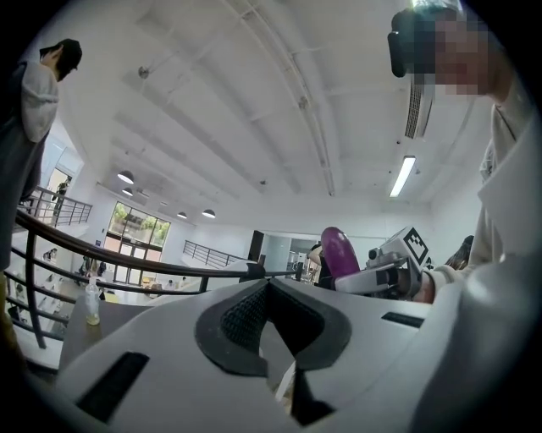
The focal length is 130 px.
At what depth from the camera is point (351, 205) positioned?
10.383 ft

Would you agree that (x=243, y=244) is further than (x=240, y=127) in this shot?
Yes

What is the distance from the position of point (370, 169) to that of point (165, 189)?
7.836 meters

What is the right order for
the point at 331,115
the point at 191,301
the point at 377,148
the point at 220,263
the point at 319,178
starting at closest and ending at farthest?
the point at 191,301, the point at 331,115, the point at 377,148, the point at 319,178, the point at 220,263

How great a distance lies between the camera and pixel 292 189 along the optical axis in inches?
154.82

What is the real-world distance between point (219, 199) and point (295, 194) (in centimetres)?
345.6

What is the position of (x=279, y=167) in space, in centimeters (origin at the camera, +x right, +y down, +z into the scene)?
(33.1, -128.0, 322.6)

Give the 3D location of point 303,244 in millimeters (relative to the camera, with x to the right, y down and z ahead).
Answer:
(1468, 1194, 4980)

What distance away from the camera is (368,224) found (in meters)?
2.753

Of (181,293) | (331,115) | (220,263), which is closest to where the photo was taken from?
(181,293)

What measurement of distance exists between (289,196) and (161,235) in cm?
694.7

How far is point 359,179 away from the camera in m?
2.766

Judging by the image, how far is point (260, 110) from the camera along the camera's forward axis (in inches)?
77.10

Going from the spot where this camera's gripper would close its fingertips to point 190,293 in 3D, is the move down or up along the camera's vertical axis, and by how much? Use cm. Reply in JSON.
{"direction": "down", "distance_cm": 61.2}

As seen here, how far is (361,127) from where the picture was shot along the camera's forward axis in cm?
163.0

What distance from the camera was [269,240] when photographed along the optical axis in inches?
224.07

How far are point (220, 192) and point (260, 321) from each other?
18.081 feet

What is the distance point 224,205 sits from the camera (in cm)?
594.1

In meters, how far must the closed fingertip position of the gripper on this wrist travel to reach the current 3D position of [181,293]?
1.157

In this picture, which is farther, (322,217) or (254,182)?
(254,182)

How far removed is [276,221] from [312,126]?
2981mm

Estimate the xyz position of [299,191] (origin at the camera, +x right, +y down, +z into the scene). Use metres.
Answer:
(1.080, -0.809, 4.185)

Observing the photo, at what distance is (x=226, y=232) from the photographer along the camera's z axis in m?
5.490

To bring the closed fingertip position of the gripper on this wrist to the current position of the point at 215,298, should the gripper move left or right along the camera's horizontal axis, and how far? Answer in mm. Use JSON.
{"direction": "left", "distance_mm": 41}

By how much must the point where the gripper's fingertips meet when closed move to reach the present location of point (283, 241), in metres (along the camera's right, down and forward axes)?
(0.679, 1.070, 5.283)

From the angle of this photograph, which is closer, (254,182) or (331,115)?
(331,115)

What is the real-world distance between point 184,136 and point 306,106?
10.500 feet
